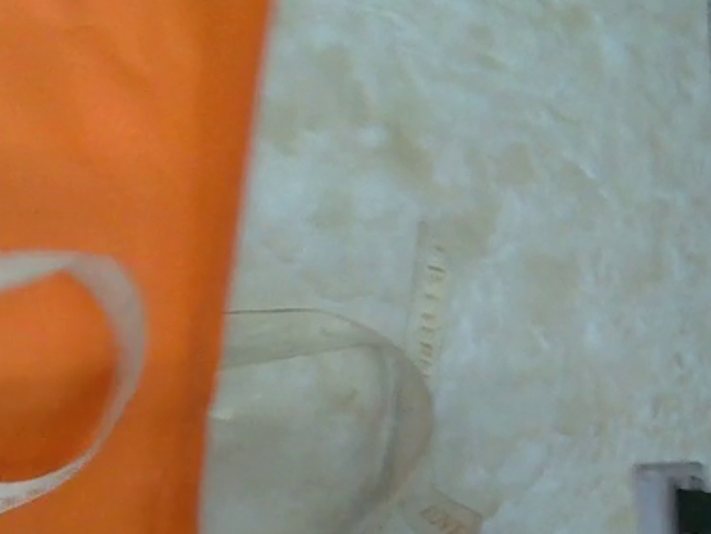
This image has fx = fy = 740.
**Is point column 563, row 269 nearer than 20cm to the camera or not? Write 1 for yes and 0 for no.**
0

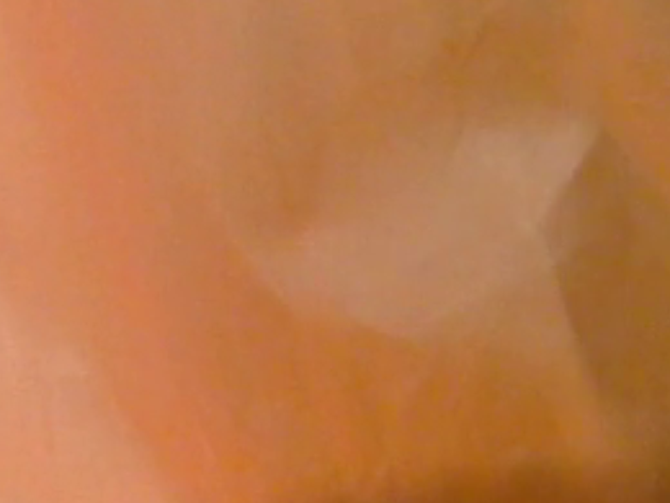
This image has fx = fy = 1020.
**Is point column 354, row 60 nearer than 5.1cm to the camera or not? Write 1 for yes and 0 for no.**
0

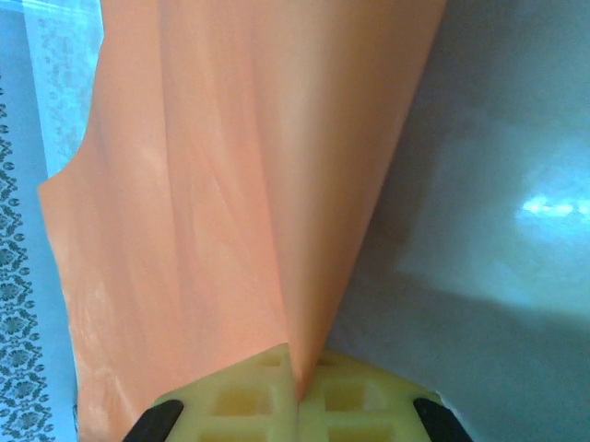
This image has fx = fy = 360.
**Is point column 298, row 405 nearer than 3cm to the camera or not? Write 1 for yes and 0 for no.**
0

